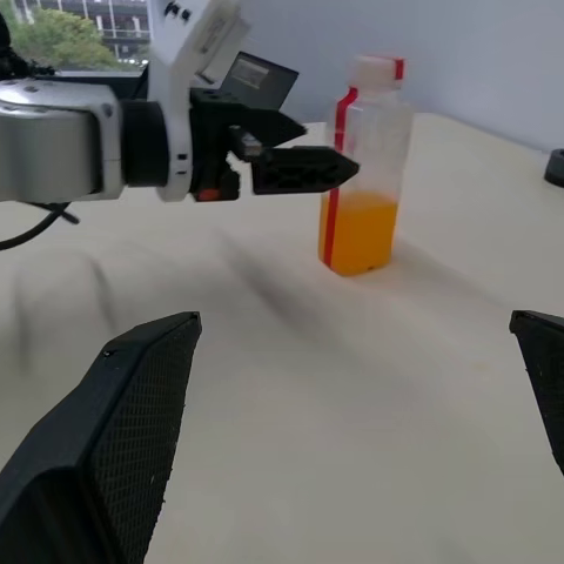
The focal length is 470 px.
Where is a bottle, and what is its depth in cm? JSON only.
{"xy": [367, 166], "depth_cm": 32.1}
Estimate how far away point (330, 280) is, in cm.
36.5
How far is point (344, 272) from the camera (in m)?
0.367
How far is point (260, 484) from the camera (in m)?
0.211
